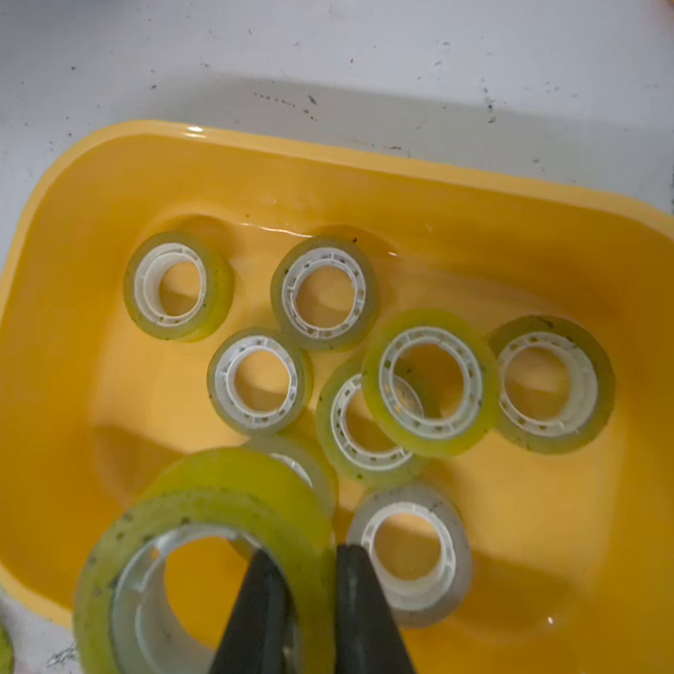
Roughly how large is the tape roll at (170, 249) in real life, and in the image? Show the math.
Actual size: about 5.0 cm
Opposite edges: (125, 278), (231, 295)
Size in pixels = sqrt((231 - 125)^2 + (295 - 278)^2) = 107 px
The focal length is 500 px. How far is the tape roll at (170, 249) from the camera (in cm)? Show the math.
Distance = focal length * actual size / size in pixels = 500 * 5.0 / 107 = 23.4 cm
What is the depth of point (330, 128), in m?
0.24
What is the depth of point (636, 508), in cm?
17.8
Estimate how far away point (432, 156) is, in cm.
22.4
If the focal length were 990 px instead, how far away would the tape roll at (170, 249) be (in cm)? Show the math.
Distance = focal length * actual size / size in pixels = 990 * 5.0 / 107 = 46.3 cm
